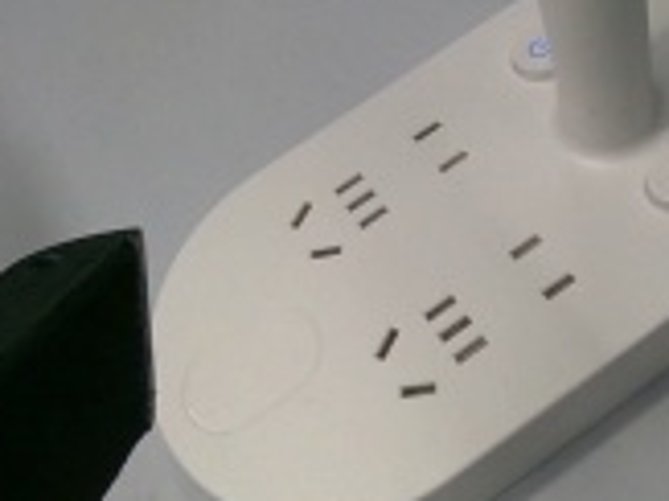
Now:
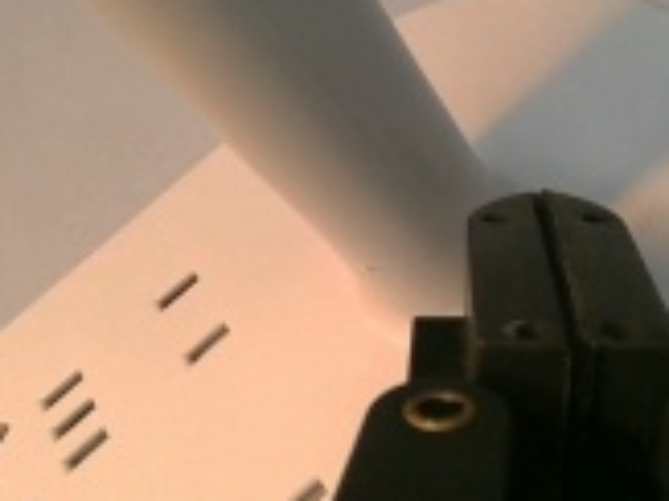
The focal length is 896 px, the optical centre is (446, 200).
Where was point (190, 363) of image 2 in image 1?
[442, 172]
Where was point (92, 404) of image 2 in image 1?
[372, 192]
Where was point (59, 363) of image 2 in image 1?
[344, 168]
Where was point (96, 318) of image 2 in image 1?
[367, 144]
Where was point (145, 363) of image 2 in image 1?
[409, 170]
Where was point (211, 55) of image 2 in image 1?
out of view
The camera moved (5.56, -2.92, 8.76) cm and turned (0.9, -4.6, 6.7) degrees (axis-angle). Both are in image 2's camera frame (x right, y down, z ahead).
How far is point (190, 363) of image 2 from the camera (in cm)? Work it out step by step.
In image 1: (442, 172)
Lens distortion: small
With the camera's turn undone = (442, 172) rotated by (-0.9, 4.6, -6.7) degrees = (511, 182)
Parallax in x = 511 − 190 = 321 px
Pixels from centre = 511 − 446 = 65 px
Depth = (focal length × move right − pixels from centre × move ahead) / parallax = (896 × 5.56 − 65 × 8.76) / 321 = (4981.76 − 569.4) / 321 = 4412.36 / 321 = 13.7 cm
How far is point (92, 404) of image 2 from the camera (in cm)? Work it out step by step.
In image 1: (372, 192)
Lens distortion: small
With the camera's turn undone = (372, 192) rotated by (-0.9, 4.6, -6.7) degrees = (444, 211)
Parallax in x = 444 − 92 = 352 px
Pixels from centre = 444 − 446 = -2 px
Depth = (focal length × move right − pixels from centre × move ahead) / parallax = (896 × 5.56 − (-2) × 8.76) / 352 = (4981.76 − (-17.52)) / 352 = 4999.28 / 352 = 14.2 cm
